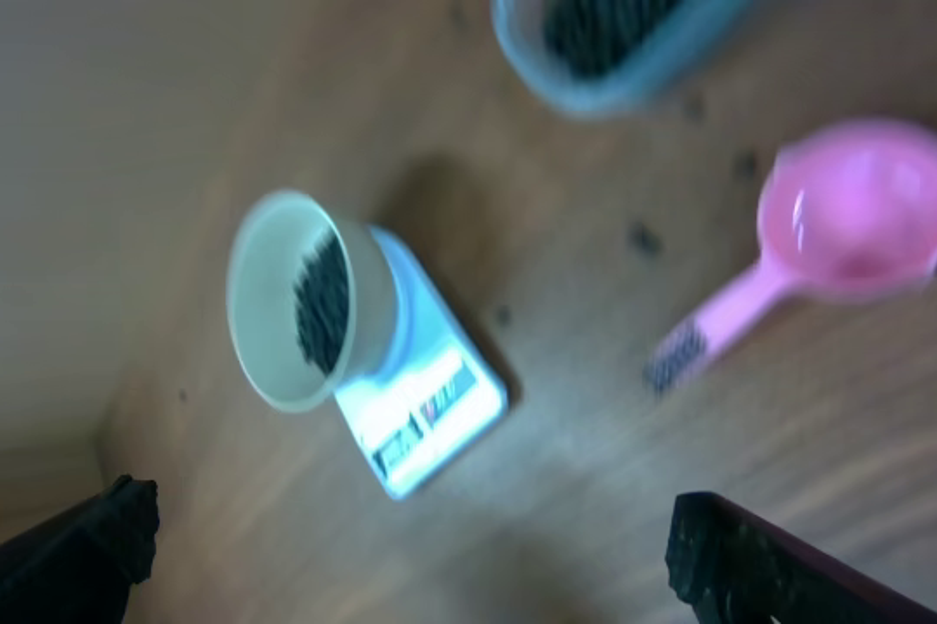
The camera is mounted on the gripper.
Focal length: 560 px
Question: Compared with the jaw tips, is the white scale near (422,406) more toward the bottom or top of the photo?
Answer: The white scale near (422,406) is closer to the top edge than the jaw tips.

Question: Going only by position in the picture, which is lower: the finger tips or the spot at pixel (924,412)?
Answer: The finger tips are lower in the picture.

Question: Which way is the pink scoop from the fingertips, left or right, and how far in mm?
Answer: Estimate: 206 mm right.

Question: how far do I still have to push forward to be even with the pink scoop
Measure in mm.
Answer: Around 186 mm to go.

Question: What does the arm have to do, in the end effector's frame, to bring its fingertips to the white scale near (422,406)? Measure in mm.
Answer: Go 5 mm right, 187 mm down and 310 mm forward.

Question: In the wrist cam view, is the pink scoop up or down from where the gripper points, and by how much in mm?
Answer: 16 mm up in the wrist view.

